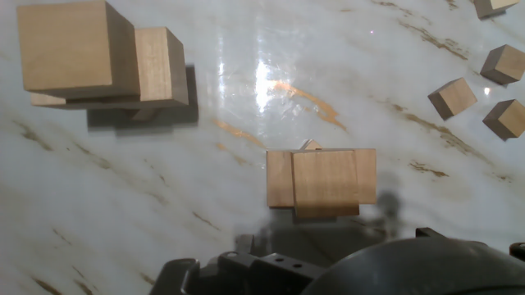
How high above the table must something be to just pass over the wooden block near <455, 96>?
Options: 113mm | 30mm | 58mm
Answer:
30mm
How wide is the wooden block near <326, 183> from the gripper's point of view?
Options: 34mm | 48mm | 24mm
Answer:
48mm
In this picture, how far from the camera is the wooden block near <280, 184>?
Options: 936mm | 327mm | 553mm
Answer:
327mm
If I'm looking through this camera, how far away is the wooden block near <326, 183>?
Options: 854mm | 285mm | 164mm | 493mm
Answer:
285mm
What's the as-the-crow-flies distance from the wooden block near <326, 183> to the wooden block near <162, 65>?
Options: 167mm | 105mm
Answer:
167mm
